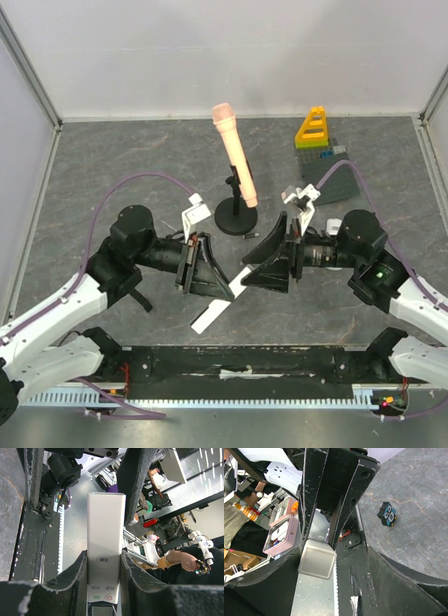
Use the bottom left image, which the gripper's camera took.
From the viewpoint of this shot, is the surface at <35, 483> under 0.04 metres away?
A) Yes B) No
B
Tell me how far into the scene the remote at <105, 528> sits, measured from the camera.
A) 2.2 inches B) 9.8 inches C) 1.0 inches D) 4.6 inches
D
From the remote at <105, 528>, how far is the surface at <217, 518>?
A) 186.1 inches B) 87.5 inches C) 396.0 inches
A
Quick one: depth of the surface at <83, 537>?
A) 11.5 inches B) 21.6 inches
B
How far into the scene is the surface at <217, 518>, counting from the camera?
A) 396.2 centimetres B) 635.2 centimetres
A
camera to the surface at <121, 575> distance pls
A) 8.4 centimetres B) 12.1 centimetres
B
